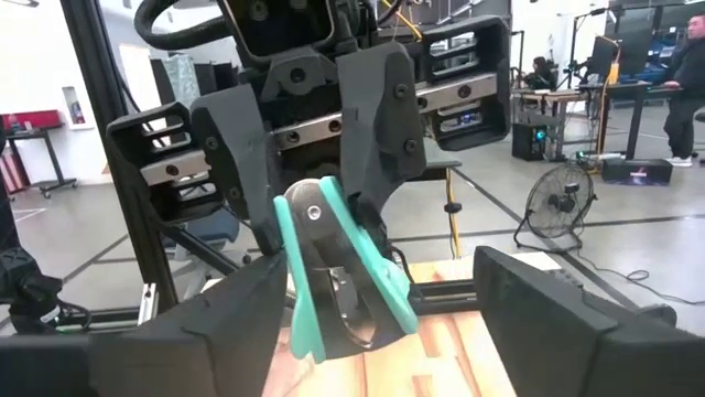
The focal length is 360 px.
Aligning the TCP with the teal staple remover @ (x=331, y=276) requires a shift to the left.
